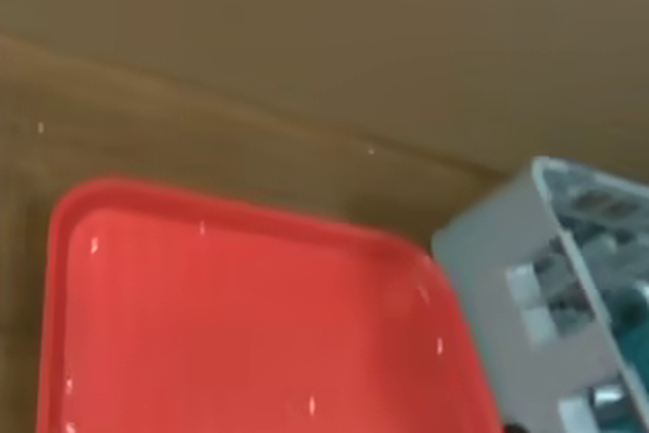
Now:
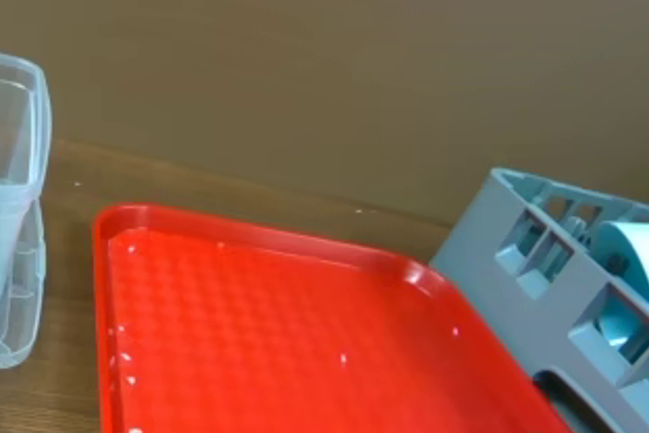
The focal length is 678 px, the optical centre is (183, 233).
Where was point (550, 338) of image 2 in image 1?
[537, 397]
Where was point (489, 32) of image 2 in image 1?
out of view
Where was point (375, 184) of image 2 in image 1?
[395, 117]
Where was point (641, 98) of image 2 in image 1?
out of view
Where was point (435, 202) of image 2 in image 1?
[458, 140]
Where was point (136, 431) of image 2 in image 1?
out of view
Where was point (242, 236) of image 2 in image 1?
[227, 217]
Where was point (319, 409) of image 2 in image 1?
out of view
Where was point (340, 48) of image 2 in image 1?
out of view
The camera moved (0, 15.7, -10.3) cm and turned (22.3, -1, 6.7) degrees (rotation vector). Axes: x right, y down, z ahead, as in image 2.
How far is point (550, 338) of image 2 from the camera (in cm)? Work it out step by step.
Same point in image 1: (537, 397)
Lens distortion: small
With the camera's turn undone = (537, 397) rotated by (-22.3, 1, -6.7) degrees = (657, 670)
Disparity in y = 670 - 338 = 332 px
Pixels from centre = 670 - 233 = 437 px
Depth = (focal length * move down - pixels from centre * move ahead) / disparity = (678 * 15.7 - 437 * (-10.3)) / 332 = (10644.6 - (-4501.1)) / 332 = 15145.7 / 332 = 45.6 cm
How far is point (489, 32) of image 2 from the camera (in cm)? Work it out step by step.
Same point in image 1: out of view, so can't triangulate
Estimated depth ≈ 61.4 cm
